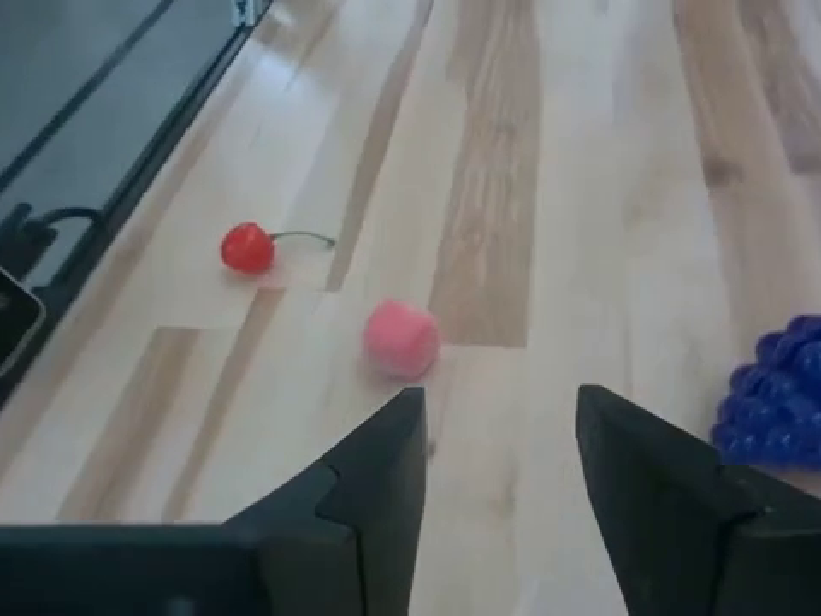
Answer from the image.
| fingertip-to-red cherry lateral offset (centimeters) | left by 10.9 |
| remaining stroke from fingertips to the red cherry (centimeters) | 16.9 |
